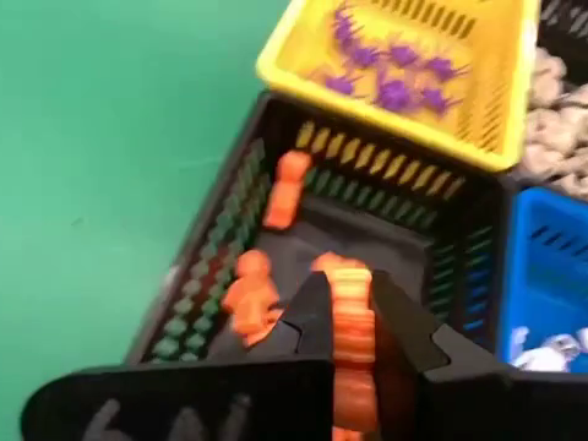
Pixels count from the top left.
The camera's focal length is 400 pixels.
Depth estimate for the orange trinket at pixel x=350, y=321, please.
88 millimeters
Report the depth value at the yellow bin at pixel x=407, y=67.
240 millimeters
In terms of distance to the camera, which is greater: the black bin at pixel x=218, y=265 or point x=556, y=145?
point x=556, y=145
